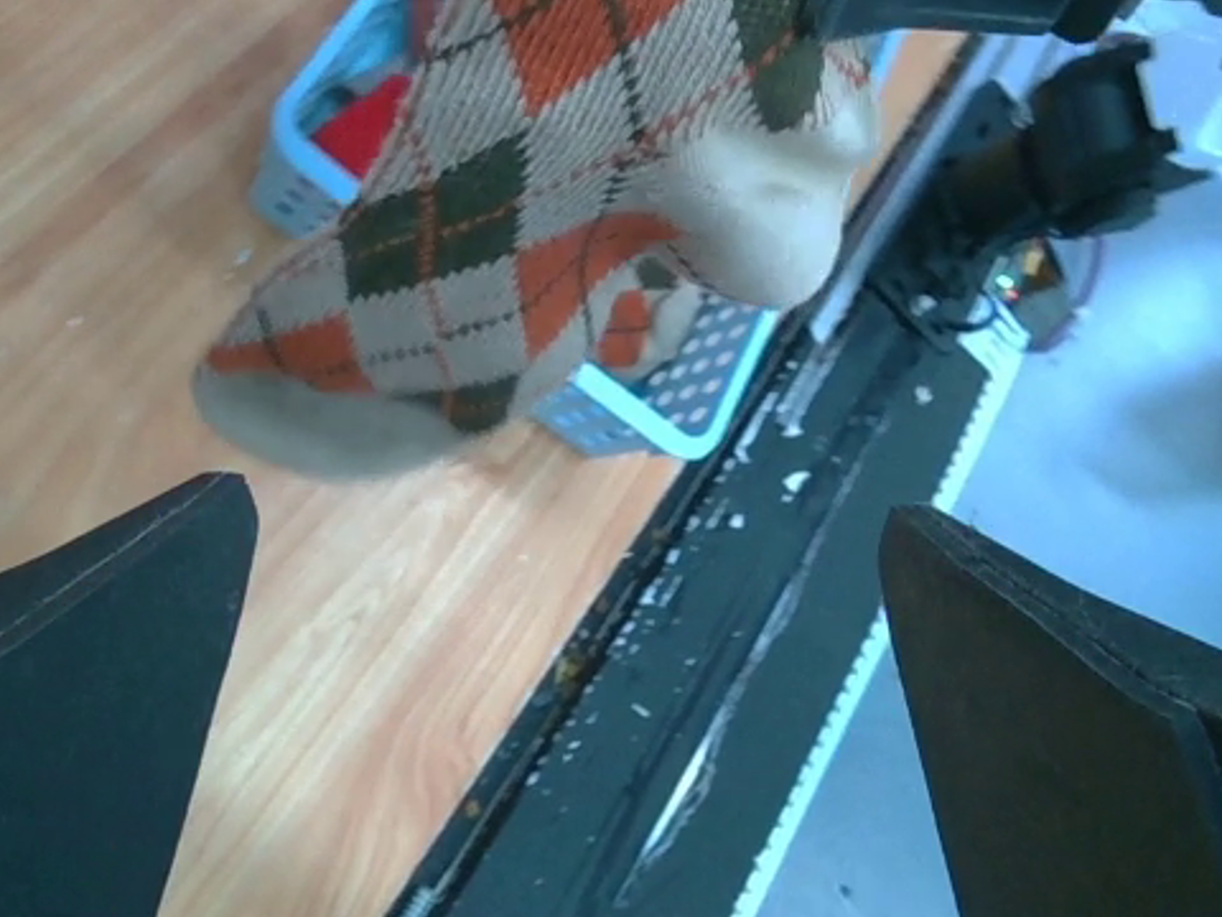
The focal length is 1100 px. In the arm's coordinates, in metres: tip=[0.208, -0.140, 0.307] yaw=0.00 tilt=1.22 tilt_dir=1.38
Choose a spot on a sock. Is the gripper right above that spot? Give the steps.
Sock: pixel (630, 120)
Where the gripper would land: (191, 630)
Offset right in the picture ≈ 0.007 m
Offset up in the picture ≈ 0.058 m
Picture right, in the arm's axes = (cos(yaw), sin(yaw)) = (cos(0.00), sin(0.00)) = (1.000, 0.000)
Picture up, in the arm's axes = (-sin(yaw), cos(yaw)) = (0.000, 1.000)
Move = offset right * picture right + offset up * picture up = 0.007 * (1.000, 0.000) + 0.058 * (0.000, 1.000) = (0.007, 0.058) m
Target = tip + move = (0.208, -0.140) + (0.007, 0.058) = (0.215, -0.082) m
Length of the move = sqrt(0.007^2 + 0.058^2) = 0.058 m
Lined up (within 0.02 m)? 0.058 >= 0.02, so no
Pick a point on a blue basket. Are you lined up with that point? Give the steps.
Blue basket: pixel (683, 431)
Where the gripper would land: (191, 630)
Offset right in the picture ≈ 0.174 m
Offset up in the picture ≈ 0.085 m
Picture right, in the arm's axes = (cos(yaw), sin(yaw)) = (cos(0.00), sin(0.00)) = (1.000, 0.000)
Picture up, in the arm's axes = (-sin(yaw), cos(yaw)) = (0.000, 1.000)
Move = offset right * picture right + offset up * picture up = 0.174 * (1.000, 0.000) + 0.085 * (0.000, 1.000) = (0.174, 0.085) m
Target = tip + move = (0.208, -0.140) + (0.174, 0.085) = (0.382, -0.055) m
Length of the move = sqrt(0.174^2 + 0.085^2) = 0.194 m
Lined up (within 0.02 m)? 0.194 >= 0.02, so no
